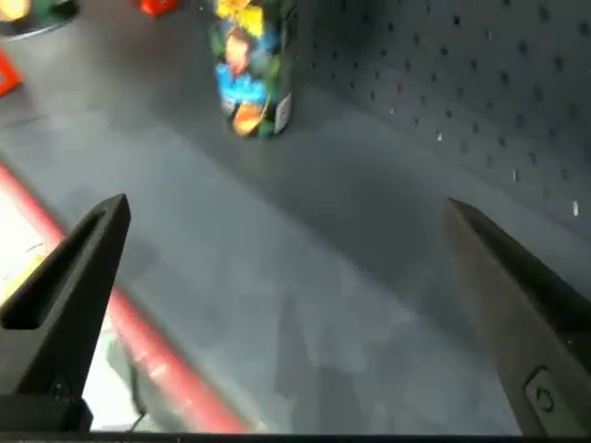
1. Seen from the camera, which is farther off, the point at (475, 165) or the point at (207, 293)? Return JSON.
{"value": "point at (475, 165)"}
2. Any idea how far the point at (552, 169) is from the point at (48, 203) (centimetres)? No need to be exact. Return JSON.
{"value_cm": 45}
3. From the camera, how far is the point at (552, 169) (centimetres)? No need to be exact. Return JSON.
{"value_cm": 36}
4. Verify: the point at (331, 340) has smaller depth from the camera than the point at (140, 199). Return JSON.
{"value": true}
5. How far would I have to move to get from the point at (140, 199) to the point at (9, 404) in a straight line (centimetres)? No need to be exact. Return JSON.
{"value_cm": 33}
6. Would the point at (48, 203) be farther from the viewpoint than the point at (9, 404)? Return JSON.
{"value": true}
